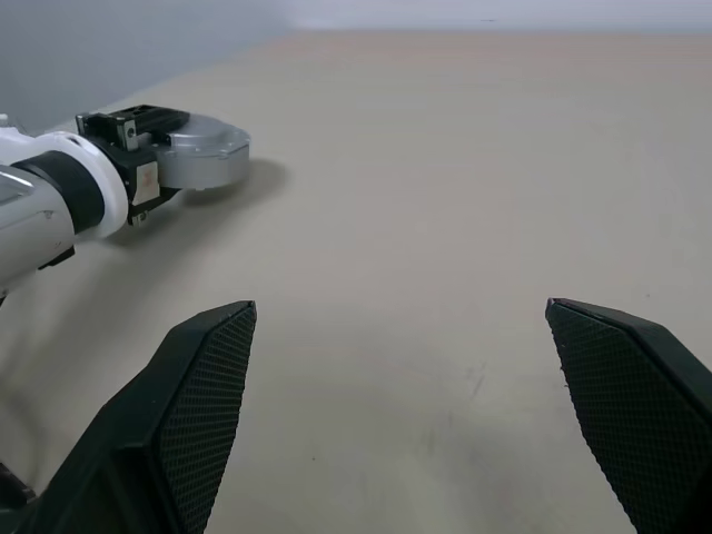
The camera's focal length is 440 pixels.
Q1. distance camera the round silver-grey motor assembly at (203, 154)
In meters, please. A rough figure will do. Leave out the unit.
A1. 0.28

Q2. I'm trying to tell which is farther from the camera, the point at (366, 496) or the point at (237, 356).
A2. point at (366, 496)

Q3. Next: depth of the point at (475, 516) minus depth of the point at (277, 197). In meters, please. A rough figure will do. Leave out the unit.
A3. -0.19

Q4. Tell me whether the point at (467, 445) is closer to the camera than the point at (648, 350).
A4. no

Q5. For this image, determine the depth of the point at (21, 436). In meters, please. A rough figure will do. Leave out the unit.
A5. 0.20

